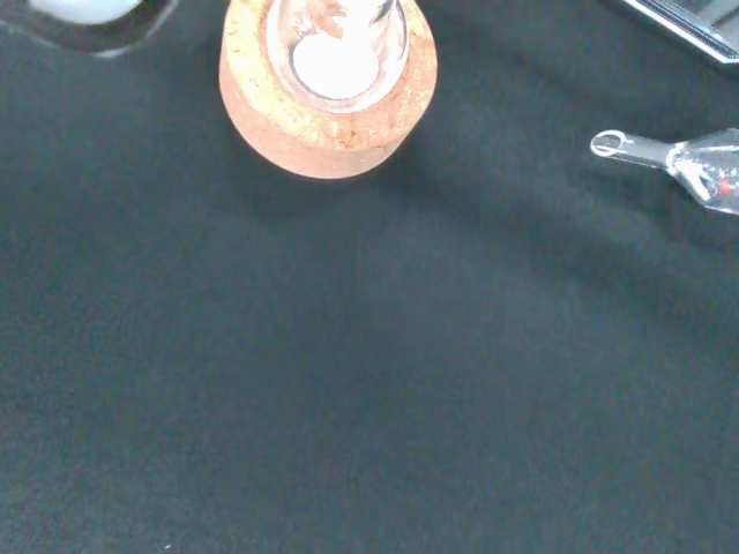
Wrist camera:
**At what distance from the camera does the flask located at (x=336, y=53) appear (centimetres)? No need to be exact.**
about 25 centimetres

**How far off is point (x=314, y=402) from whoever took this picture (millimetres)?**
about 253 millimetres

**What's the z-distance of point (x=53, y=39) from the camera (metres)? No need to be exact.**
about 0.25 metres

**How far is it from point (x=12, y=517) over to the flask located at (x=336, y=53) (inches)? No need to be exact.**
about 7 inches

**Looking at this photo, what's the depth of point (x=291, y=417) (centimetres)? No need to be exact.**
about 25 centimetres

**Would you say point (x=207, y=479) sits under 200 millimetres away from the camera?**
no

